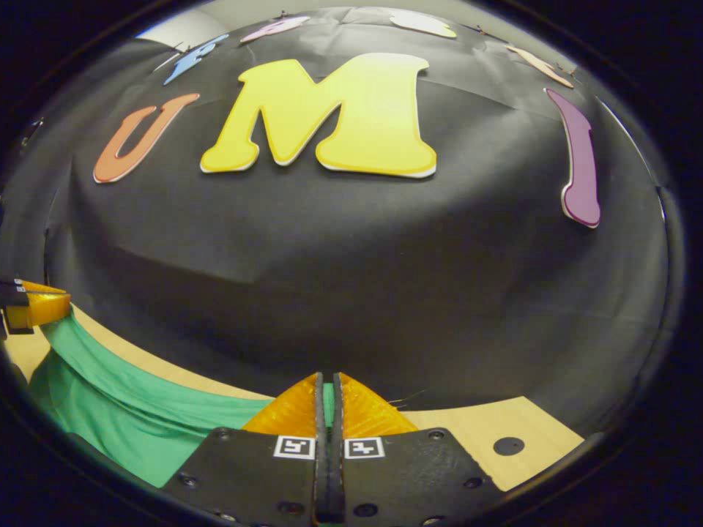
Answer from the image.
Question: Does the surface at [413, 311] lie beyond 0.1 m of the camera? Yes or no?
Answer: Yes.

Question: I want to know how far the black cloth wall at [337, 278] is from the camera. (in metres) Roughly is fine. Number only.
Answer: 0.26

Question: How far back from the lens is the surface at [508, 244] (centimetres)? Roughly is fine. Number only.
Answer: 25

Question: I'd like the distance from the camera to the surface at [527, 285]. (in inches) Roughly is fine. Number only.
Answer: 10

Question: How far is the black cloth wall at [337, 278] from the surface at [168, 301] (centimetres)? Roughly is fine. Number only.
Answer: 27

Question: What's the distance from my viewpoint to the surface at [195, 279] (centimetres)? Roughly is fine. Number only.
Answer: 27

